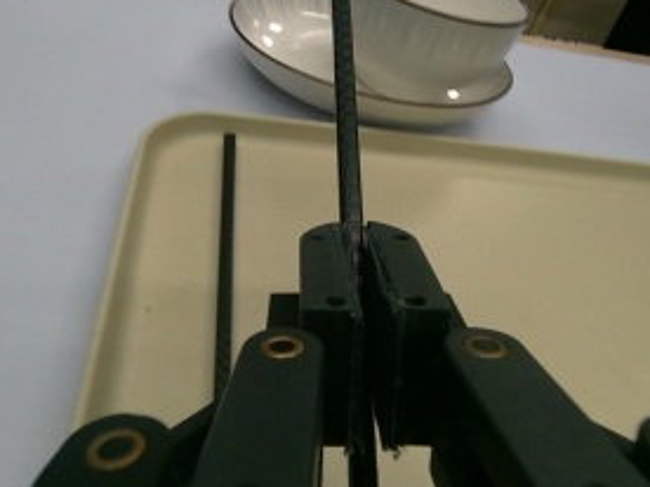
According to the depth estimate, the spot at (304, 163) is 9.8 in from the camera.
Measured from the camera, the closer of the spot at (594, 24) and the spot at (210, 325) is the spot at (210, 325).
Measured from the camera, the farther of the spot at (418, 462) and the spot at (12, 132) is the spot at (12, 132).
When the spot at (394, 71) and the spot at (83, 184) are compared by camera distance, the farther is the spot at (394, 71).
